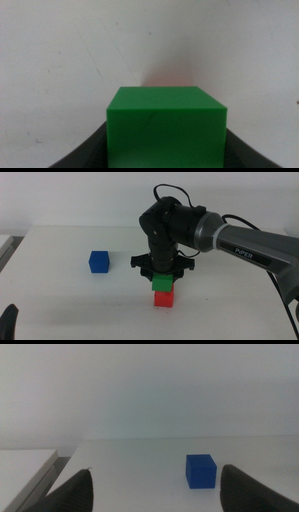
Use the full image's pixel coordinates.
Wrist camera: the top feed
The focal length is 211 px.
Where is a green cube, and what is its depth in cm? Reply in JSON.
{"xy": [166, 126], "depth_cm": 9.8}
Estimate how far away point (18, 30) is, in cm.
18.6
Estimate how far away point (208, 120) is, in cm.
9.9
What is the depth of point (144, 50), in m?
0.19
